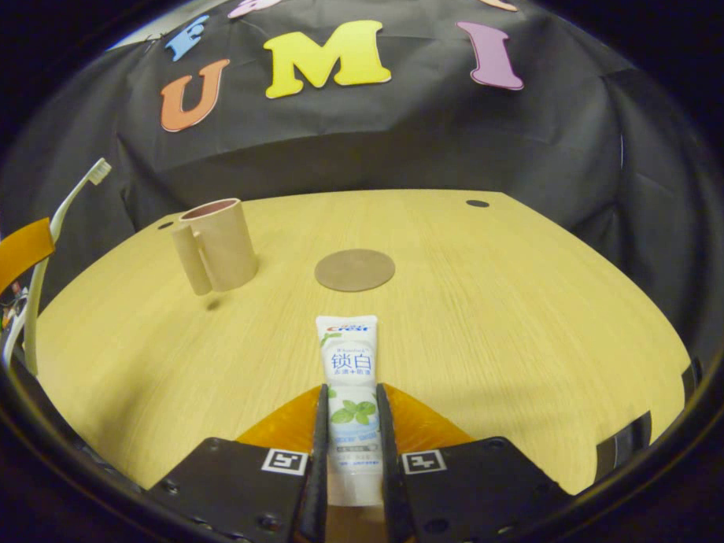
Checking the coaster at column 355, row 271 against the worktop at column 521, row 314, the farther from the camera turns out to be the coaster.
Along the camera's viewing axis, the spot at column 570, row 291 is 21.1 cm out.
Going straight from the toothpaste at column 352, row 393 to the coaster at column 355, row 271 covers 17.0 cm.
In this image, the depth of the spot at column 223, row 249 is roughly 23.1 cm.
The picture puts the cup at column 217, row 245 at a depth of 22.5 cm.
